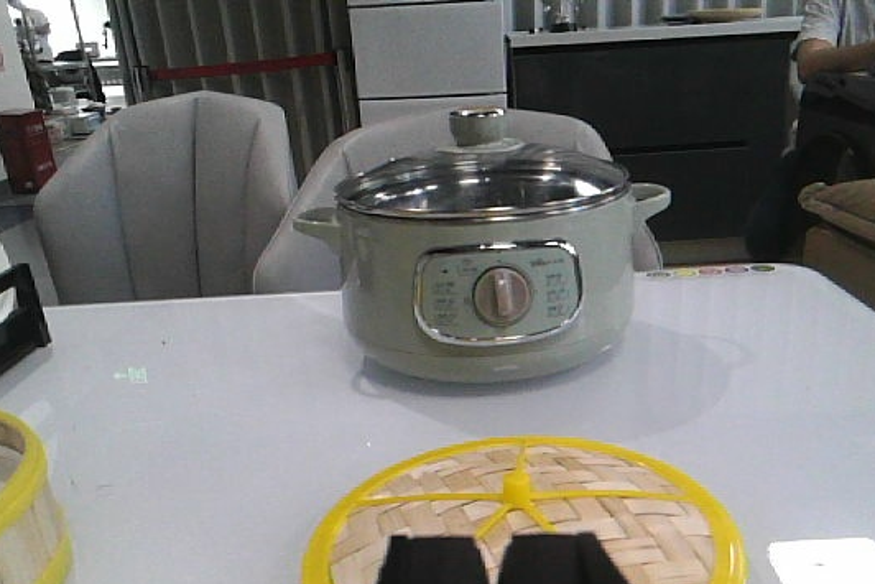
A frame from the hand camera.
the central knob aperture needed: 39 mm.
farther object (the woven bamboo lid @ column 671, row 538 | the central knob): The central knob.
